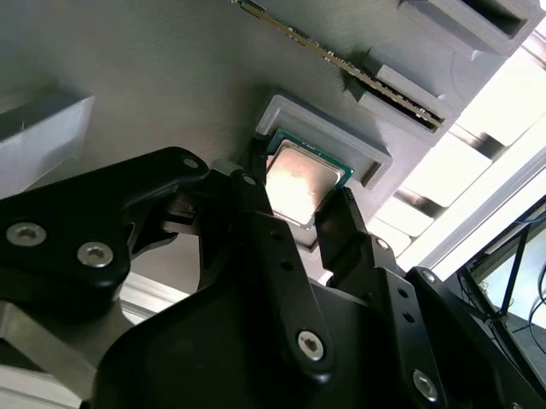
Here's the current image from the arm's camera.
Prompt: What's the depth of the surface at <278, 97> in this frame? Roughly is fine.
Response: Somewhere near 13 cm.

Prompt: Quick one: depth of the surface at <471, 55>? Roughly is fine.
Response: Somewhere near 13 cm.

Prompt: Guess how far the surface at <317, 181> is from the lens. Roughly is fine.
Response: Maybe 15 cm.

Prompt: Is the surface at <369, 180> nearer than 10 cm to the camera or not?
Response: Nope

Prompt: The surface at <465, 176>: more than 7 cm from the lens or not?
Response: Yep

